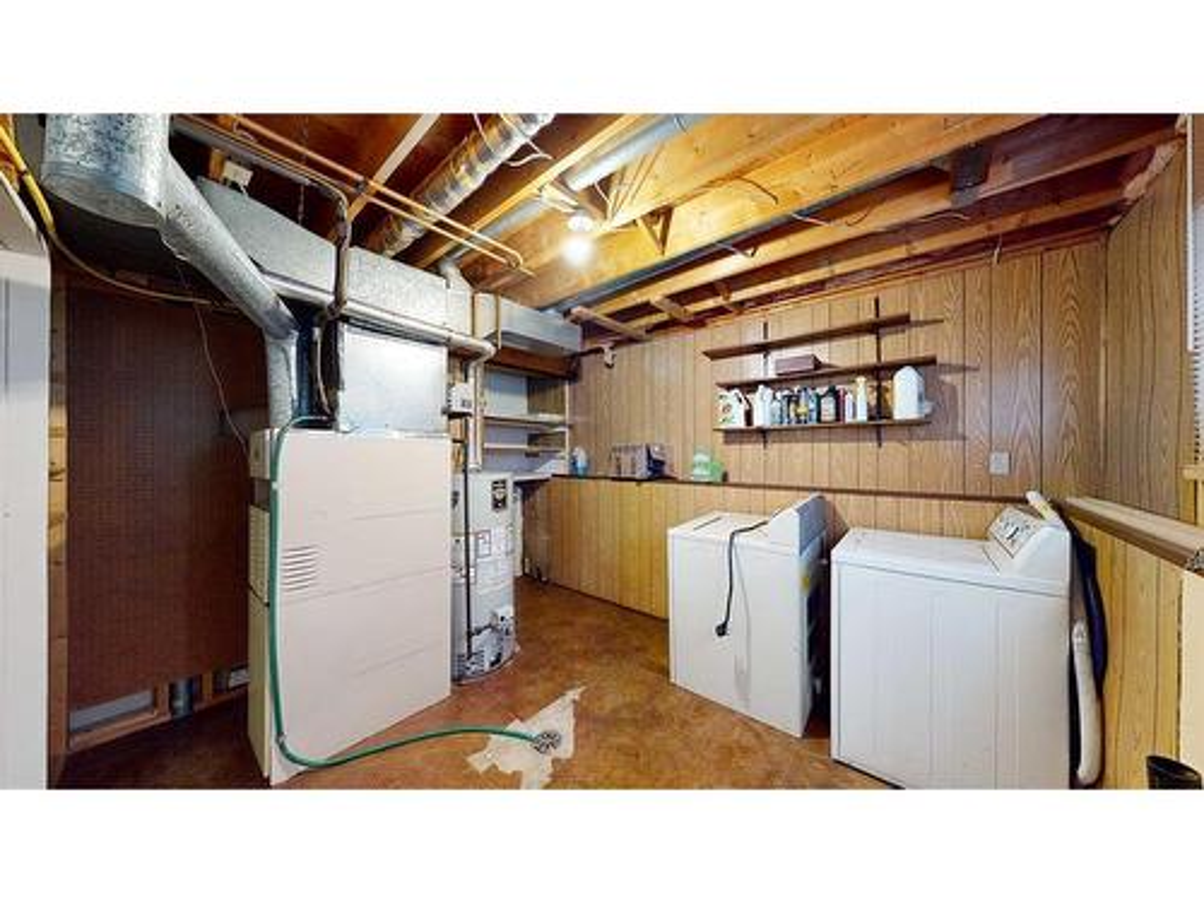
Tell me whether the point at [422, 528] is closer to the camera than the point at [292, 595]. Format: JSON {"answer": false}
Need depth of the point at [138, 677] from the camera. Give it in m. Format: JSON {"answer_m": 1.96}
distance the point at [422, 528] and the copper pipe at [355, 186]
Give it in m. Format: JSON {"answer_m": 1.33}
